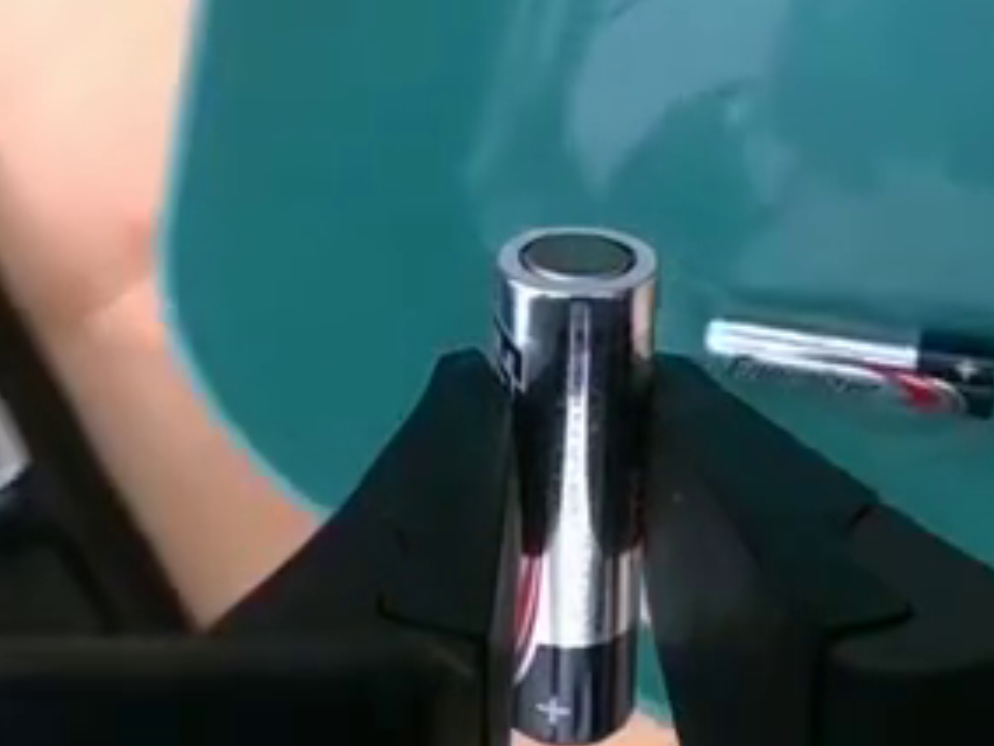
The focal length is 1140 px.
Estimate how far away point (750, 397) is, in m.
0.22
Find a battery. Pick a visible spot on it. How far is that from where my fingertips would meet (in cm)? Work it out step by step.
Where the fingertips would meet: pixel (573, 419), depth ≈ 11.0 cm
Battery: pixel (579, 274), depth ≈ 9.3 cm
Ahead = object depth − fingertip depth = 9.3 − 11.0 = -1.7 cm
Right of the fingertips ≈ -0.1 cm
Down from the fingertips ≈ -1.5 cm
Distance = √(ahead² + right² + down²) = √((-1.7)² + (-0.1)² + (-1.5)²) = 2.3 cm
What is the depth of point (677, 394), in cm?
9.6
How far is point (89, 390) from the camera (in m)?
0.30
